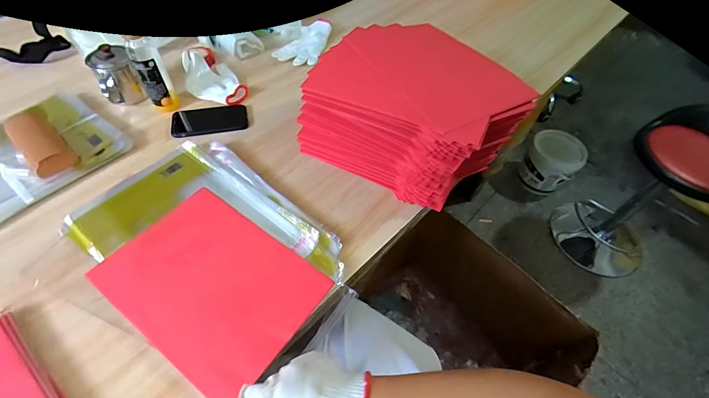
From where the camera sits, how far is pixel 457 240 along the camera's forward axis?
98.0 cm

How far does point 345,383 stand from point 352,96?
406mm

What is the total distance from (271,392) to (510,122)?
533mm

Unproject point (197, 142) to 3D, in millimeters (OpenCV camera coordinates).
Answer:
(-299, -106, 637)

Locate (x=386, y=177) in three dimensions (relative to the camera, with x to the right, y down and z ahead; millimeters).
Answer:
(57, -38, 605)

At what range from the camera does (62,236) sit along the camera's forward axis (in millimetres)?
534

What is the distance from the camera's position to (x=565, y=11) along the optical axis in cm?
102.8

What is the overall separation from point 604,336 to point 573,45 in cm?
104.9

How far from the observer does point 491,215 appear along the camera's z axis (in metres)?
1.561

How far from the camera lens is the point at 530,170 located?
4.974 feet

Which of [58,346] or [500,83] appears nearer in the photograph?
[58,346]

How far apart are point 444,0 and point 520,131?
53.3cm

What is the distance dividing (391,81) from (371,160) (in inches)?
5.55

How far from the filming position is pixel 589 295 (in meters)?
1.321

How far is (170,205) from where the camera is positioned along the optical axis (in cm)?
56.3

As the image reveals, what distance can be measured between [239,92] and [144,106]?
20.6 cm

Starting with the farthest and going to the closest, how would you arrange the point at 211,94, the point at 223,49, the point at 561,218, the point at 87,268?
1. the point at 561,218
2. the point at 223,49
3. the point at 211,94
4. the point at 87,268

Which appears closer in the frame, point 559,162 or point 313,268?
point 313,268

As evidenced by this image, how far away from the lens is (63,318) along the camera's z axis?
45.5 centimetres

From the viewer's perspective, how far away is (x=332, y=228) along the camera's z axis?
1.862 ft

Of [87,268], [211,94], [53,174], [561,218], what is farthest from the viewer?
[561,218]

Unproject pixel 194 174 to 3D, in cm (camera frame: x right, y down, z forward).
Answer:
(-28.5, -4.3, 59.6)
